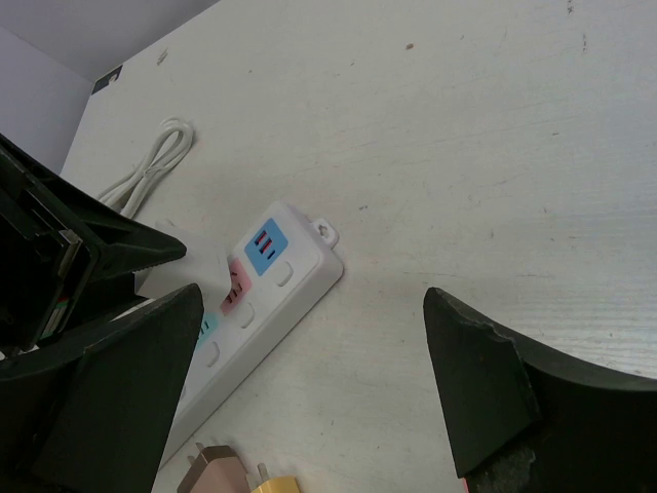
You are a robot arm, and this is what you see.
Operator: Which one is more distant from the lens: the point at (230, 61) or the point at (80, 142)?
Robot: The point at (80, 142) is deeper.
Operator: How far would I have to move to get from the point at (275, 420) to the point at (80, 142) in a straight line? In mm, please.
Robot: That's roughly 701 millimetres.
Operator: What's farther from the viewpoint: the point at (422, 327) or the point at (321, 234)?
Robot: That's the point at (321, 234).
Operator: Range to the point at (445, 189)? In mm, please.
Robot: Looks like 262 millimetres.
Operator: Please tell me the depth of the point at (273, 344) as seen from the camera. In mm, please.
Robot: Around 287 millimetres.
Operator: Straight-line distance, the point at (273, 344) to the point at (230, 61)? In mm, please.
Robot: ~375 millimetres
Operator: does the camera sit more than 200 millimetres from the point at (275, 420)
Yes or no?
Robot: Yes.
